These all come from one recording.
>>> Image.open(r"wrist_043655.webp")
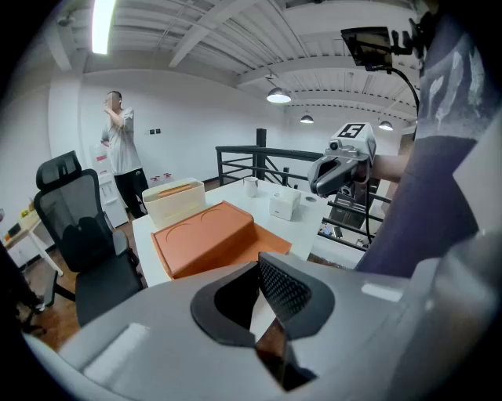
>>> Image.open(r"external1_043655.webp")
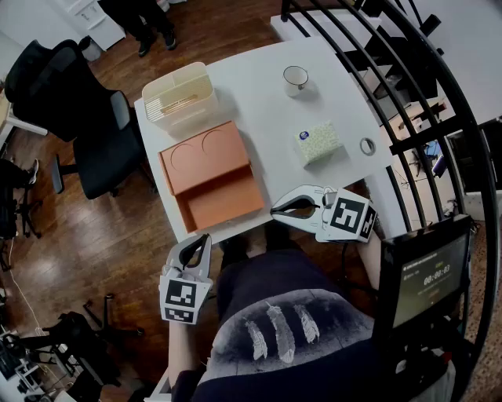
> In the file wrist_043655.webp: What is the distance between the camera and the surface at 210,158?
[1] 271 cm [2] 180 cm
1
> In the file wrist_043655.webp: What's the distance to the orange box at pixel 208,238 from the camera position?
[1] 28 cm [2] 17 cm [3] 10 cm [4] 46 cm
1
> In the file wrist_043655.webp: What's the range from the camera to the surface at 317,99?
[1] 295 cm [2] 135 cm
1
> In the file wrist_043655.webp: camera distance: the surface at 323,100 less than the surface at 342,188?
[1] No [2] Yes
1
